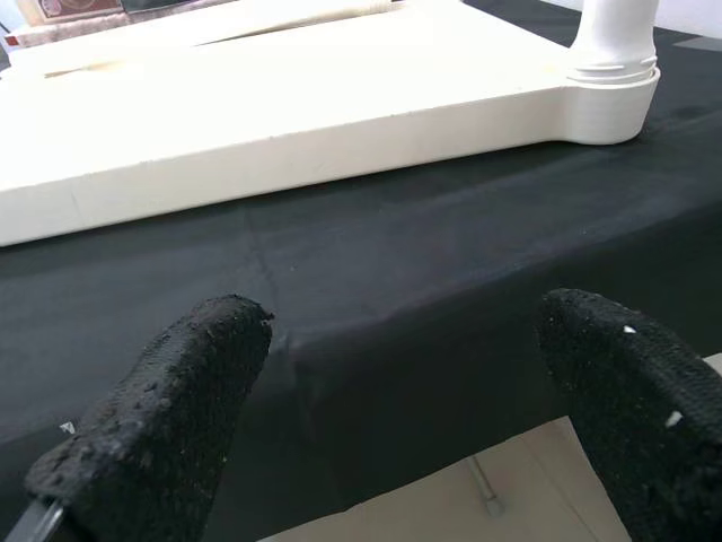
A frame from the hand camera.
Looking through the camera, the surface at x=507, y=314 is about 21 centimetres away.
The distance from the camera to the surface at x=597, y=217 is 23 centimetres.
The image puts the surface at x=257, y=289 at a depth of 22 centimetres.
